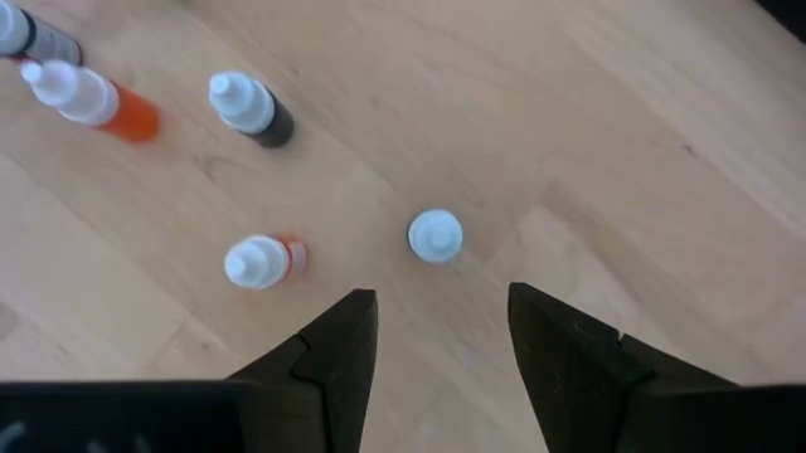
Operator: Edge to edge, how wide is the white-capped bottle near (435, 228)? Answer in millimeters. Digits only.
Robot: 17
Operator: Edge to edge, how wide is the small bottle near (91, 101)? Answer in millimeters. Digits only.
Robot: 17
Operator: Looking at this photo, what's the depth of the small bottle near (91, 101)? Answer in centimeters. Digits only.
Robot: 13.1
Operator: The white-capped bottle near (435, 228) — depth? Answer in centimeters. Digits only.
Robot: 12.3
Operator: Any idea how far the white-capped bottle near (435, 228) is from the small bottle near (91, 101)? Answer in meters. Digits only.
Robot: 0.119
